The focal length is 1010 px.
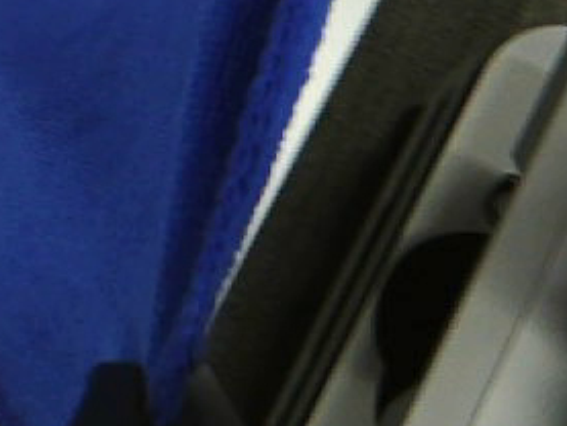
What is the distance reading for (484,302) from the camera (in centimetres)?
56.4

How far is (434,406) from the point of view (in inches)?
21.97

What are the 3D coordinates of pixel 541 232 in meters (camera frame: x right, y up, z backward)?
(0.137, -0.010, -0.571)

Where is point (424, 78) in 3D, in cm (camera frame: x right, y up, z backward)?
(17.2, 16.6, -128.0)

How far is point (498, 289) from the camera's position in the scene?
0.56 metres

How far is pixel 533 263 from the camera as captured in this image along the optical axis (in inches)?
22.38

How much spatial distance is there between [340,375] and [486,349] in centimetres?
15.9

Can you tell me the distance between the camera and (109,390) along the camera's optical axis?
10.8 centimetres

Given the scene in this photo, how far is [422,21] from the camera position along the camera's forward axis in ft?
4.22

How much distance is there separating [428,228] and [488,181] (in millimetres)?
65

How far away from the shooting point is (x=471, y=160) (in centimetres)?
86.6

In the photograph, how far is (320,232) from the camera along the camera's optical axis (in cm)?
123.1

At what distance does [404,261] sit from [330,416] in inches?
4.76

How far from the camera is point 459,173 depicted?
0.86 m

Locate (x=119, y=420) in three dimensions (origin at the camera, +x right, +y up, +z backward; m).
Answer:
(-0.016, -0.021, -0.101)
